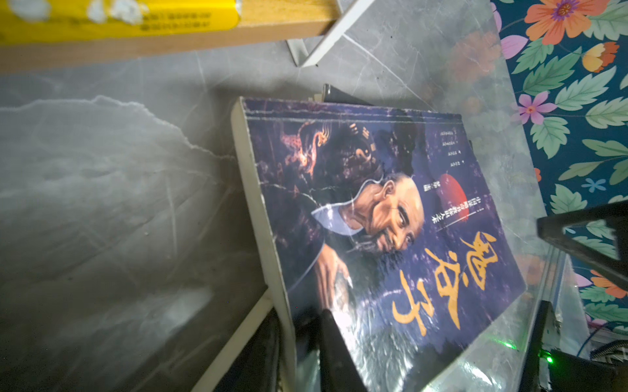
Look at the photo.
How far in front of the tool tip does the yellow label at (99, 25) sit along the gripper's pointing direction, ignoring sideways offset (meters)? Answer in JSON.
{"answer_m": 0.020}
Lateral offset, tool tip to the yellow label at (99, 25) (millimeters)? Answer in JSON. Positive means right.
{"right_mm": -63}
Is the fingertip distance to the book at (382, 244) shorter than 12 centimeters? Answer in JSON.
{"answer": true}
